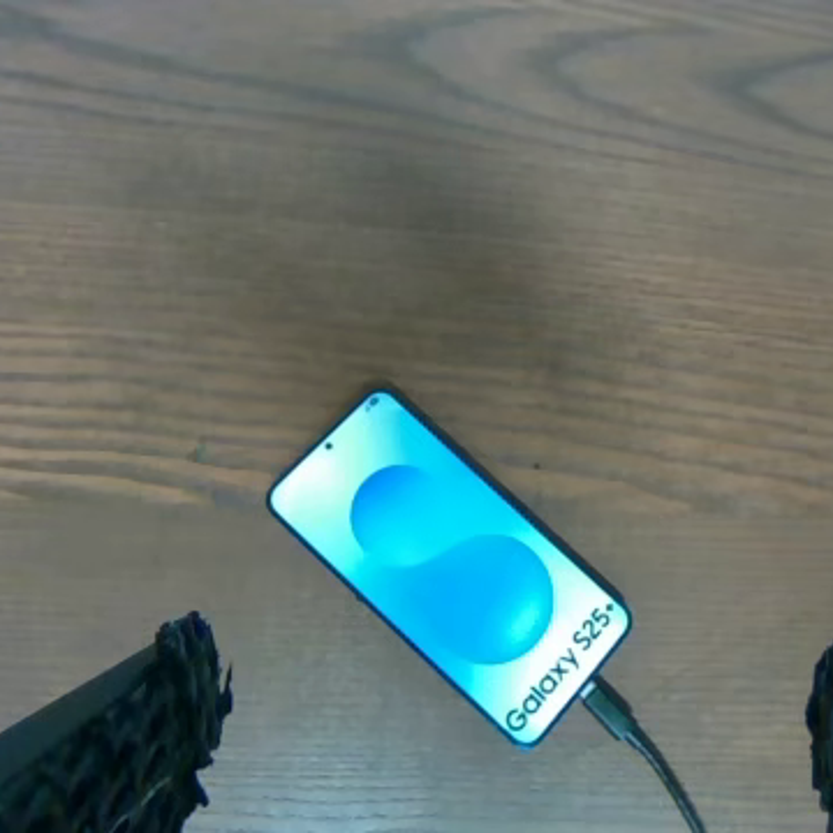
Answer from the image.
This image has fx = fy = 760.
**I need the approach-axis distance from the fingertips to the phone.
A: 19 cm
B: 33 cm
C: 59 cm**
A: 19 cm

**Is the phone to the gripper's left or to its right?
A: left
B: right**
A: left

